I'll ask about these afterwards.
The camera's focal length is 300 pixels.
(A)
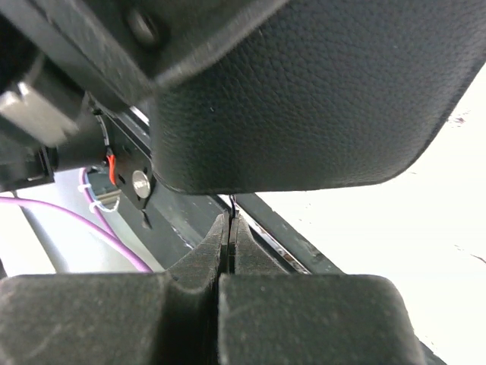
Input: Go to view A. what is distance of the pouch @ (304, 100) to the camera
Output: I'd estimate 8.6 centimeters.
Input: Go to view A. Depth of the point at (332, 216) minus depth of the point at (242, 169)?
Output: Close to 9.5 centimeters.
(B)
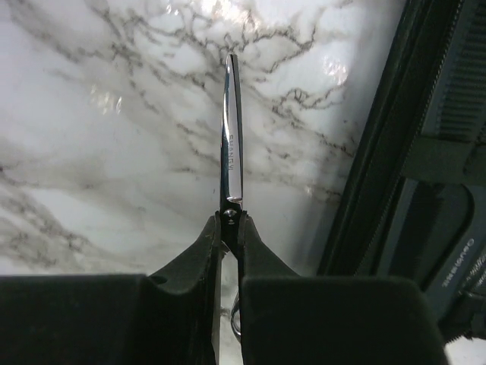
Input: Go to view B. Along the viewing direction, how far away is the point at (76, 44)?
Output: It's 13.0 centimeters away.
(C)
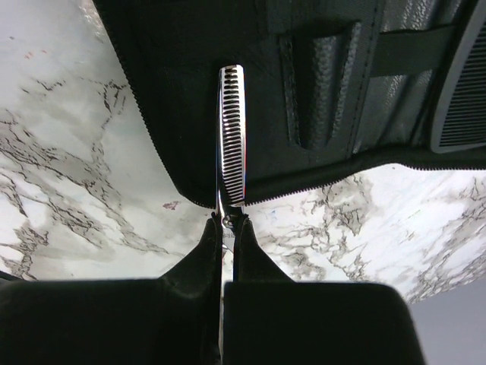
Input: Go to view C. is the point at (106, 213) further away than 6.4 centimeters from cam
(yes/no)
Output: Yes.
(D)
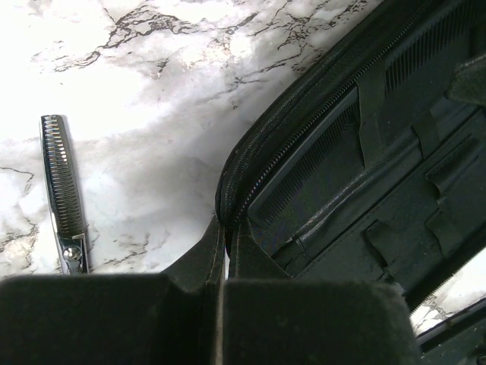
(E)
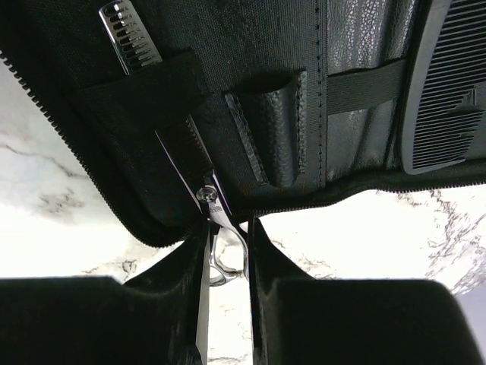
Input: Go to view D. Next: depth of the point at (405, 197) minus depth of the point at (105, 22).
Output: Depth difference is 8.9 centimeters.
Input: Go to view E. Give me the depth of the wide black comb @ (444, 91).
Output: The wide black comb @ (444, 91) sits about 12.0 centimeters away.
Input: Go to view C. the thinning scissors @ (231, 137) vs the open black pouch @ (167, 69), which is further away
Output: The thinning scissors is further away.
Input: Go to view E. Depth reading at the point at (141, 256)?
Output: The camera is 17.0 centimeters from the point at (141, 256).
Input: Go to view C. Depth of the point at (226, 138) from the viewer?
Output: The depth is 12.4 centimeters.
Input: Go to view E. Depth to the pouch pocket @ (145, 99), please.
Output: It's roughly 9.4 centimeters from the lens.
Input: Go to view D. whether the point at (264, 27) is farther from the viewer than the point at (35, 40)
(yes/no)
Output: Yes.
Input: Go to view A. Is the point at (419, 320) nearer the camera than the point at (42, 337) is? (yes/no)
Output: No.
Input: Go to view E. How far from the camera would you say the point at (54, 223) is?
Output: 13.4 centimeters, roughly.
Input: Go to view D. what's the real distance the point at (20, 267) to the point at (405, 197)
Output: Roughly 25.3 centimeters.
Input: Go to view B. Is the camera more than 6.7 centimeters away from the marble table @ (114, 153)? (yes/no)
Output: Yes.
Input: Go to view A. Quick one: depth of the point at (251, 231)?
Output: 24.2 centimeters, roughly.
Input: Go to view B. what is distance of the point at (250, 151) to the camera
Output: 14.8 centimeters.
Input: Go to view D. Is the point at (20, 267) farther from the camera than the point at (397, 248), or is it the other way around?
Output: The point at (397, 248) is further.
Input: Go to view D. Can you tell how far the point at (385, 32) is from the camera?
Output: Close to 14.9 centimeters.
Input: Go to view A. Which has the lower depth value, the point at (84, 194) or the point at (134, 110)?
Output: Should be the point at (134, 110).
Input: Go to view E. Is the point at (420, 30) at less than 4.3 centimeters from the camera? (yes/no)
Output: No.
